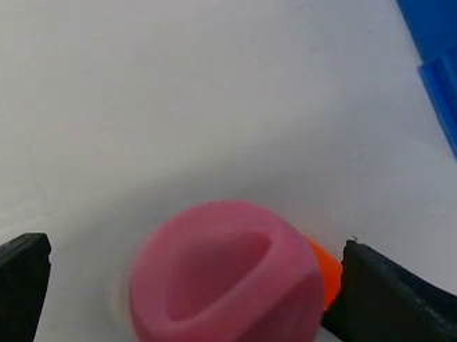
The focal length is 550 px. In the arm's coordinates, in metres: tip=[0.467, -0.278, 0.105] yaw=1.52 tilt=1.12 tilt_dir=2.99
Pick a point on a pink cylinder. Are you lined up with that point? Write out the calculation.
Pink cylinder: pixel (220, 320)
Spot straight below the gripper: (191, 254)
Offset right in the picture: about -0.002 m
Offset up in the picture: about -0.017 m
Picture right, in the arm's axes = (cos(yaw), sin(yaw)) = (cos(1.52), sin(1.52)) = (0.051, 0.999)
Picture up, in the arm's axes = (-sin(yaw), cos(yaw)) = (-0.999, 0.051)
Move = offset right * picture right + offset up * picture up = -0.002 * (0.051, 0.999) + (-0.017) * (-0.999, 0.051) = (0.017, -0.003) m
Goal = tip + move = (0.467, -0.278) + (0.017, -0.003) = (0.484, -0.281) m
Distance to move = sqrt(0.017^2 + (-0.003)^2) = 0.017 m
Lined up (within 0.02 m)? 0.017 < 0.02, so yes
